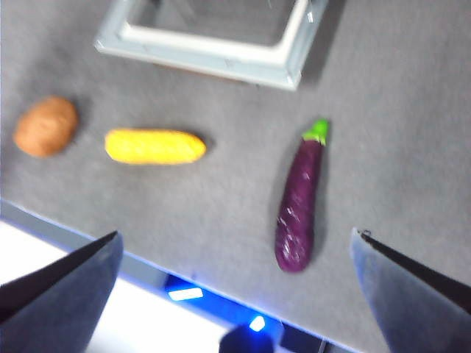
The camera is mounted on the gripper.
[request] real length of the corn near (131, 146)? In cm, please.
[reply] 12.8
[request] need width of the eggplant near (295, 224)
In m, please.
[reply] 0.031
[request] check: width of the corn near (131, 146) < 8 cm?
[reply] Yes.
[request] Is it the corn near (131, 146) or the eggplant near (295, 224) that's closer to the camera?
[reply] eggplant
